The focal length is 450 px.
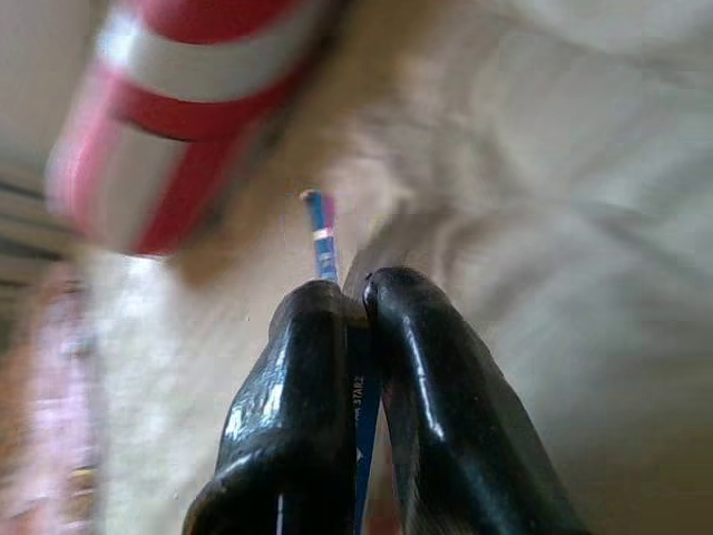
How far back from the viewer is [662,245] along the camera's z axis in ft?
0.712

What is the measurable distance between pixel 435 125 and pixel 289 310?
34.6 centimetres

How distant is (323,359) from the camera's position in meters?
0.062

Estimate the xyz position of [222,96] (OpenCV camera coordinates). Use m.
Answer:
(-0.147, -0.191, 0.505)

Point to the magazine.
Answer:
[321,240]

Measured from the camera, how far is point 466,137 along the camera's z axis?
35.5cm

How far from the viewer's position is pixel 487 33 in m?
0.367

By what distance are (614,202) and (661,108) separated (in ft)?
0.182

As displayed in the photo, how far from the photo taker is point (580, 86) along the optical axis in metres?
0.285

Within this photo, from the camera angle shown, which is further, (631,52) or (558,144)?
(558,144)

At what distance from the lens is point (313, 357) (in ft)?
0.205

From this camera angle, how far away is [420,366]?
2.54 inches

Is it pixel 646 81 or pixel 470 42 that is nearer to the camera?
pixel 646 81

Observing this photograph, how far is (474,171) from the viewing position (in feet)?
1.103

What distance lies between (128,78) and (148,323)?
0.452m

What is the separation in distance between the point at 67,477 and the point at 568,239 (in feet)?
2.857

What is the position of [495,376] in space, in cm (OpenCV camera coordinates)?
(2.1, 1.6, 6.4)

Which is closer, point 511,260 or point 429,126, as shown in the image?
point 511,260
